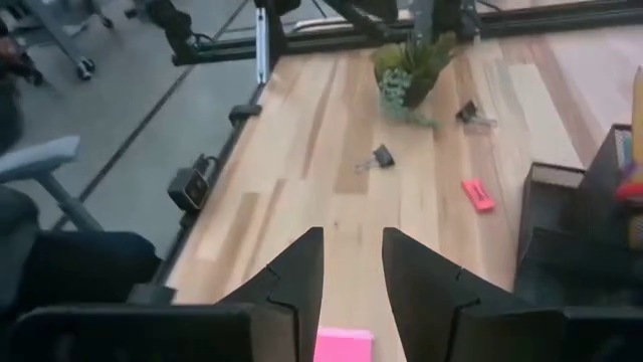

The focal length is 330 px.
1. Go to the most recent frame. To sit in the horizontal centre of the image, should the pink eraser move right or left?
left
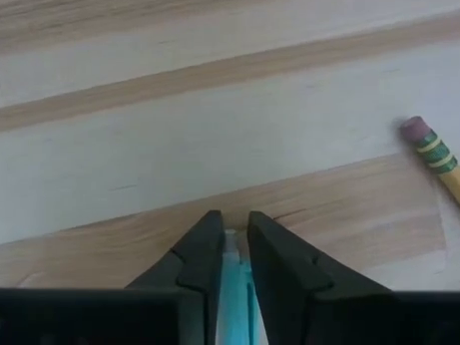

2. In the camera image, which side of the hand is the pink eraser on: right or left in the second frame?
right
